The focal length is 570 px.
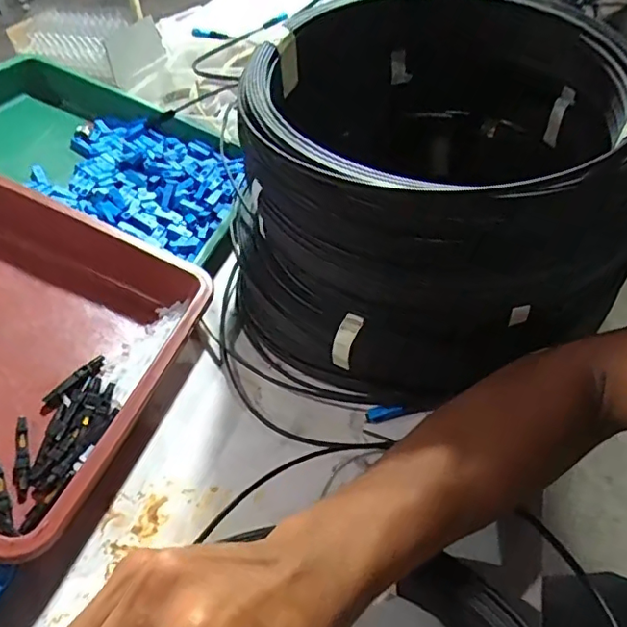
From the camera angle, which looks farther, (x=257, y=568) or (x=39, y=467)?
(x=39, y=467)

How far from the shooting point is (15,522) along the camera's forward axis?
36.7 centimetres

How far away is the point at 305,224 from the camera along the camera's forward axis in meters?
0.336

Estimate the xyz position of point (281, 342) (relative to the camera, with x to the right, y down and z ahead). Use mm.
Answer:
(-26, 24, 454)

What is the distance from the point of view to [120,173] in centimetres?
60.9

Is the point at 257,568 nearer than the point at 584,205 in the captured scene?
Yes

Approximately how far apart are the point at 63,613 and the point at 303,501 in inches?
6.18

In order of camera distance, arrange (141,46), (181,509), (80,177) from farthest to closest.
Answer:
(141,46), (80,177), (181,509)

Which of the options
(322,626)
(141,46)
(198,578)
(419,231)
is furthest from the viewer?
(141,46)

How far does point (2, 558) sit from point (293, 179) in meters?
0.268

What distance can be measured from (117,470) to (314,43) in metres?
0.385

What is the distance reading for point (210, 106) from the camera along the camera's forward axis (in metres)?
0.678

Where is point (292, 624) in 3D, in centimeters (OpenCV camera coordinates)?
(-0.7, 11.1, 19.8)

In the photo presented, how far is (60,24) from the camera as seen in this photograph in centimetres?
75.8

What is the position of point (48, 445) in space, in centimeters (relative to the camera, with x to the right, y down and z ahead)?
(-18.9, 9.5, 40.3)

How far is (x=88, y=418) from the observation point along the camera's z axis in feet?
1.361

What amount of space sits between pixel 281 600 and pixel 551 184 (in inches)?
9.03

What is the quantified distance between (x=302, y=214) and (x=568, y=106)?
269 mm

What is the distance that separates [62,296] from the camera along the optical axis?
1.610ft

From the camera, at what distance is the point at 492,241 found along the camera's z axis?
302mm

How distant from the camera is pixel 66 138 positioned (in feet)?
2.064

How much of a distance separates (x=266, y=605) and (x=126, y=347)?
32.1 centimetres

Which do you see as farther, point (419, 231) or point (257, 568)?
point (419, 231)
